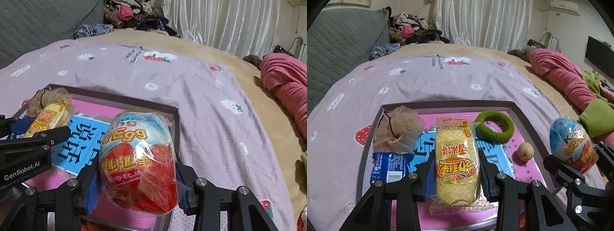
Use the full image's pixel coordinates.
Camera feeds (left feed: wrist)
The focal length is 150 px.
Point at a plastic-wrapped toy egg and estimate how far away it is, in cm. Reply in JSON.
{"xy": [139, 161], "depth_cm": 7.7}
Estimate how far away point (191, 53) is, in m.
0.80
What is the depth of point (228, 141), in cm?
25.9
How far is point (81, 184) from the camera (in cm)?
7.3
